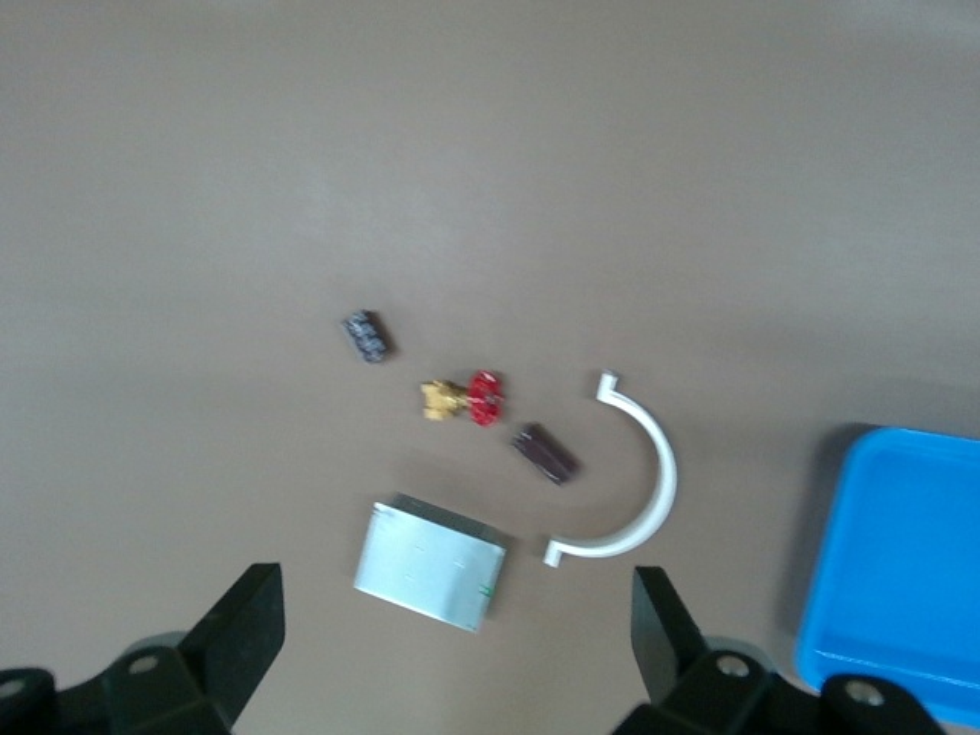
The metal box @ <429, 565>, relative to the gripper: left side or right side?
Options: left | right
left
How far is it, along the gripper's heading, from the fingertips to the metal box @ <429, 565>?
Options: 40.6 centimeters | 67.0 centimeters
40.6 centimeters
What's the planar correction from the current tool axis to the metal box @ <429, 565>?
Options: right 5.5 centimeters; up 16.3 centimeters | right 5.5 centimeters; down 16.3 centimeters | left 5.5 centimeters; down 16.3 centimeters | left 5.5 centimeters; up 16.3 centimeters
left 5.5 centimeters; down 16.3 centimeters
